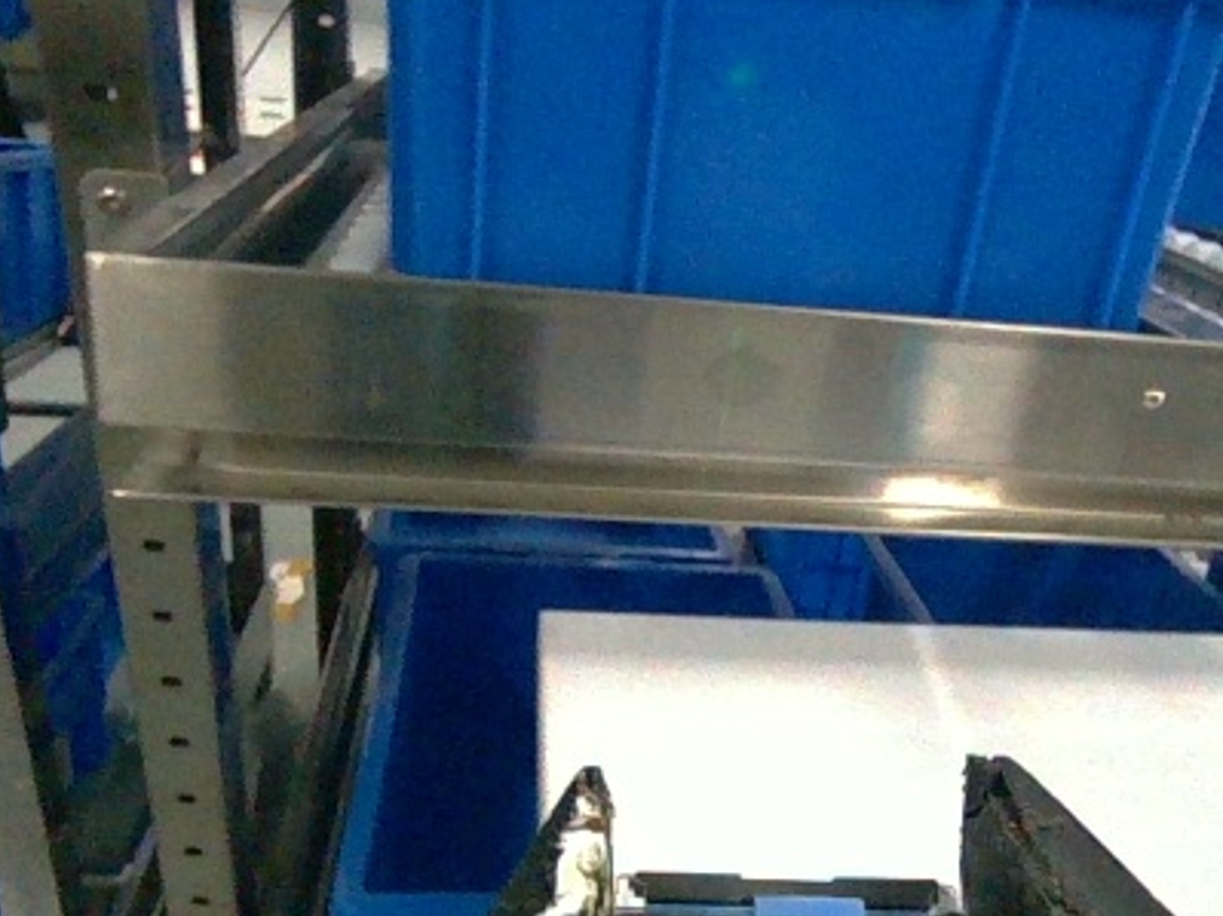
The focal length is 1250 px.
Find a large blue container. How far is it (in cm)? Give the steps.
Pixel: (865, 111)
Edges: (395, 62), (1192, 128)
Apparent span = sqrt((1192 - 395)^2 + (128 - 62)^2) = 800 px
True span: about 31.6 cm
Depth = focal length * true span / apparent span = 1250 * 31.6 / 800 = 49.4 cm
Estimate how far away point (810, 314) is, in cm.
49.4
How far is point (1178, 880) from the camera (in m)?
0.514
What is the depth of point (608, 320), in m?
0.485
